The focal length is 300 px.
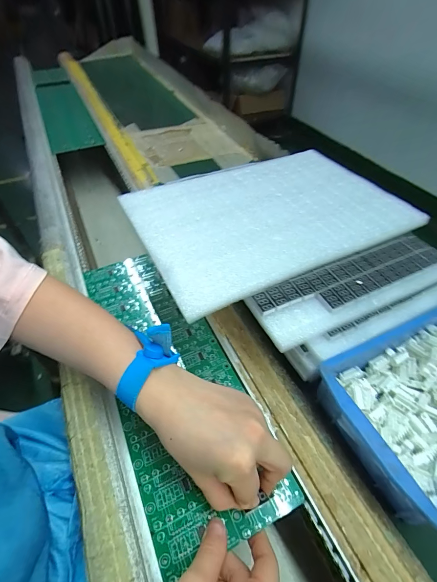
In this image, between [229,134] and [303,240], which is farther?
[229,134]

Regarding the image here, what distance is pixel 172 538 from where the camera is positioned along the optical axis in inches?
9.63

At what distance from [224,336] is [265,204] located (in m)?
0.171

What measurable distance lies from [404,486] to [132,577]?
0.206 meters

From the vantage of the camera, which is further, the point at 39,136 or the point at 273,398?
the point at 39,136

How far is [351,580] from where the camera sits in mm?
226

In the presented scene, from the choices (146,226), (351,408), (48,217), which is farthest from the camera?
(48,217)

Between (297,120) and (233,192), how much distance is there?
2.389 meters

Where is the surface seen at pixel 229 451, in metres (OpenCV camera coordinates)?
(0.008, 0.108, 0.205)

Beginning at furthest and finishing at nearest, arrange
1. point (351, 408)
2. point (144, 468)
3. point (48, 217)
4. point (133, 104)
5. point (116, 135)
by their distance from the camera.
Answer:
point (133, 104) > point (116, 135) > point (48, 217) > point (144, 468) > point (351, 408)

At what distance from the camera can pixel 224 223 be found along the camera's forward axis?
1.154 feet

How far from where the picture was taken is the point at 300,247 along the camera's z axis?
32.0 centimetres

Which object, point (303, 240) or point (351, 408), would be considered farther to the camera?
point (303, 240)

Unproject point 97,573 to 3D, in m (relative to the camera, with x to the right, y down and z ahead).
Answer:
(-0.089, 0.208, 0.224)

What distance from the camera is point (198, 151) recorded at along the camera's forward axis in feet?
2.288

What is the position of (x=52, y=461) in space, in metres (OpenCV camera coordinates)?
(-0.208, 0.214, 0.384)

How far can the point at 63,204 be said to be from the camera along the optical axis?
572 millimetres

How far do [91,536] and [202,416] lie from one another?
0.438 ft

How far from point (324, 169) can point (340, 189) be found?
55 millimetres

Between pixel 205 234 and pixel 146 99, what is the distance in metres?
1.075

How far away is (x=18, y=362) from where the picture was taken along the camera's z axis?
3.568 feet

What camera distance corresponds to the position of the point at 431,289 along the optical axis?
317 millimetres

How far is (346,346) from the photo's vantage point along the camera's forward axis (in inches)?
11.16
